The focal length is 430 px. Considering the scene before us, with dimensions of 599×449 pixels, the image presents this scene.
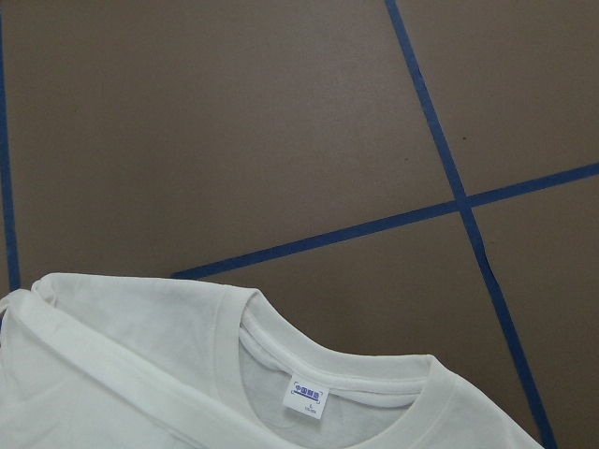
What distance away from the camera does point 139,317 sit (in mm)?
356

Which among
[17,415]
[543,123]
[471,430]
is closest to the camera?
[471,430]

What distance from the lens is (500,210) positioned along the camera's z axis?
36.4 cm

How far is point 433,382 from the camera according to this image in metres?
0.33

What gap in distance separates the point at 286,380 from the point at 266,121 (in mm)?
227

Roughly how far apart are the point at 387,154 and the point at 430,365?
7.05 inches

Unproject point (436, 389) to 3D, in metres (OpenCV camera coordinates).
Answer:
(0.102, 0.125, 0.324)

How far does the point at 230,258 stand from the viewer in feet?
1.21

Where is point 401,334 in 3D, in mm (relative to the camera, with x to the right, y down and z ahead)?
(80, 89, 344)

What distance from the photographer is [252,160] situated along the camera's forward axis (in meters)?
0.39

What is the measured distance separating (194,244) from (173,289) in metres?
0.04

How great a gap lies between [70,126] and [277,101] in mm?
200

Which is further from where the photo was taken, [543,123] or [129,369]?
[543,123]

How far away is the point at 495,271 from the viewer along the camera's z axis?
0.35m

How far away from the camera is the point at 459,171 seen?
375mm

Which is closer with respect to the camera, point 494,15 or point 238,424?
point 238,424

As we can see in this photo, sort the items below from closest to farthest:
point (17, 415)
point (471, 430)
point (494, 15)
point (471, 430), point (17, 415), point (494, 15)

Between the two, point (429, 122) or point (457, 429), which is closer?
point (457, 429)

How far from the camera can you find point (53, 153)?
0.41 metres

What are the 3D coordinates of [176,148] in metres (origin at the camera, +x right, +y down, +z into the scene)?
(-0.115, -0.069, 0.400)

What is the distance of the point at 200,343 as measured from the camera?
1.140 ft

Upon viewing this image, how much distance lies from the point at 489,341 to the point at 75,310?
33.7 cm

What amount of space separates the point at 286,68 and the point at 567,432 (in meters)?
0.38
